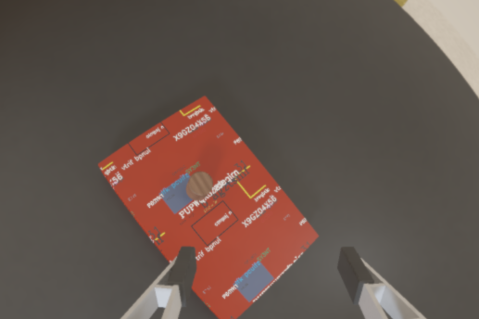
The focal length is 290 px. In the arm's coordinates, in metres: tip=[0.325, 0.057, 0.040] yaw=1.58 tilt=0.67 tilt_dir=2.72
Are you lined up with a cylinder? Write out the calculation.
Cylinder: at (199, 185)
Spot straight below the gripper: (215, 260)
Gap right in the image ≈ -0.019 m
Gap up in the image ≈ 0.058 m
Image right, in the arm's axes = (cos(yaw), sin(yaw)) = (cos(1.58), sin(1.58)) = (-0.009, 1.000)
Image up, in the arm's axes = (-sin(yaw), cos(yaw)) = (-1.000, -0.009)
Move = gap right × image right + gap up × image up = -0.019 × (-0.009, 1.000) + 0.058 × (-1.000, -0.009) = (-0.058, -0.020) m
New position = tip + move = (0.325, 0.057) + (-0.058, -0.020) = (0.267, 0.037) m
Length of the move = √((-0.058)² + (-0.020)²) = 0.061 m
Lined up (within 0.02 m)? 0.061 ≥ 0.02, so no
